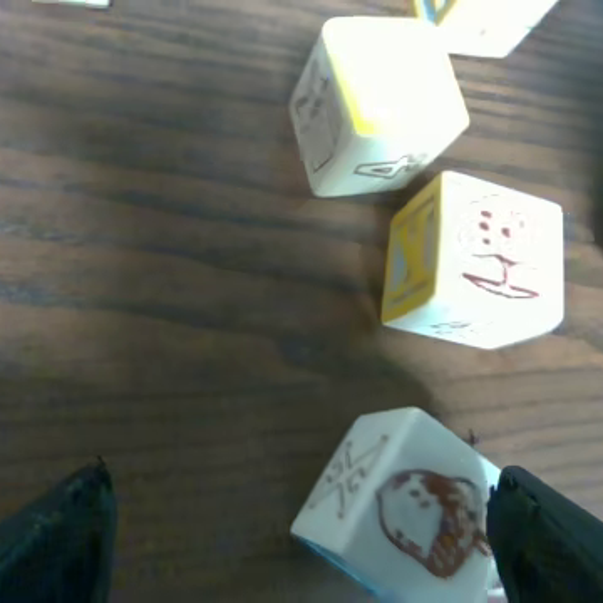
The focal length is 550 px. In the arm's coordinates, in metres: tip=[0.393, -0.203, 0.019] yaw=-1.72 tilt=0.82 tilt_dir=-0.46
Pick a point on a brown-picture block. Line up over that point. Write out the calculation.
Brown-picture block: at (409, 505)
Where the gripper would land: (260, 491)
Gap right in the image ≈ 0.020 m
Gap up in the image ≈ -0.001 m
Image right, in the arm's axes = (cos(yaw), sin(yaw)) = (cos(-1.72), sin(-1.72)) = (-0.149, -0.989)
Image up, in the arm's axes = (-sin(yaw), cos(yaw)) = (0.989, -0.149)
Move = gap right × image right + gap up × image up = 0.020 × (-0.149, -0.989) + (-0.001) × (0.989, -0.149) = (-0.004, -0.020) m
Goal = tip + move = (0.393, -0.203) + (-0.004, -0.020) = (0.389, -0.223) m
Distance to move = √((-0.004)² + (-0.020)²) = 0.02040 m
Already lined up (within 0.02 m)? 0.02040 ≥ 0.02, so no
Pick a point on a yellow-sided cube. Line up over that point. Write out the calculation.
Yellow-sided cube: at (476, 258)
Where the gripper would land: (260, 491)
Gap right in the image ≈ 0.039 m
Gap up in the image ≈ 0.049 m
Image right, in the arm's axes = (cos(yaw), sin(yaw)) = (cos(-1.72), sin(-1.72)) = (-0.149, -0.989)
Image up, in the arm's axes = (-sin(yaw), cos(yaw)) = (0.989, -0.149)
Move = gap right × image right + gap up × image up = 0.039 × (-0.149, -0.989) + 0.049 × (0.989, -0.149) = (0.043, -0.046) m
Goal = tip + move = (0.393, -0.203) + (0.043, -0.046) = (0.436, -0.249) m
Distance to move = √(0.043² + (-0.046)²) = 0.063 m
Already lined up (within 0.02 m)? 0.063 ≥ 0.02, so no
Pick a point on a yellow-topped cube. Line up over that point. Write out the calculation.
Yellow-topped cube: at (376, 101)
Where the gripper would land: (260, 491)
Gap right in the image ≈ 0.016 m
Gap up in the image ≈ 0.083 m
Image right, in the arm's axes = (cos(yaw), sin(yaw)) = (cos(-1.72), sin(-1.72)) = (-0.149, -0.989)
Image up, in the arm's axes = (-sin(yaw), cos(yaw)) = (0.989, -0.149)
Move = gap right × image right + gap up × image up = 0.016 × (-0.149, -0.989) + 0.083 × (0.989, -0.149) = (0.080, -0.028) m
Goal = tip + move = (0.393, -0.203) + (0.080, -0.028) = (0.473, -0.231) m
Distance to move = √(0.080² + (-0.028)²) = 0.085 m
Already lined up (within 0.02 m)? 0.085 ≥ 0.02, so no
